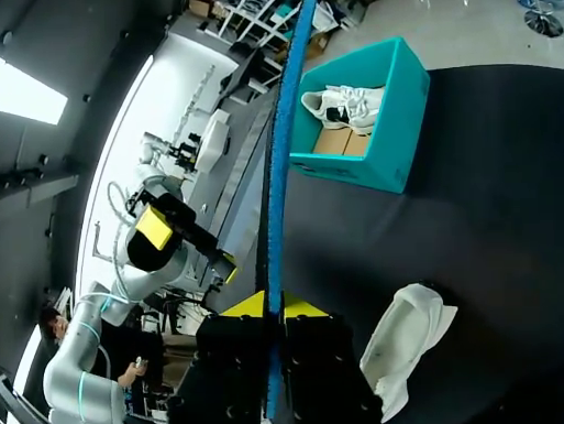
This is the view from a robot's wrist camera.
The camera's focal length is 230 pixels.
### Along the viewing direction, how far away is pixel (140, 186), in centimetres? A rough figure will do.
32 cm.

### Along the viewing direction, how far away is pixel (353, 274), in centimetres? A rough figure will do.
44 cm.

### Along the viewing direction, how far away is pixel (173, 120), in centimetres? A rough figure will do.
391 cm.

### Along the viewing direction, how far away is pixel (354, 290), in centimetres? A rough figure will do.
42 cm.

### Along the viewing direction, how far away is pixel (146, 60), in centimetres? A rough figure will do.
323 cm.

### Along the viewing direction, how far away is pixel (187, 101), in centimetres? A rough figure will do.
393 cm.

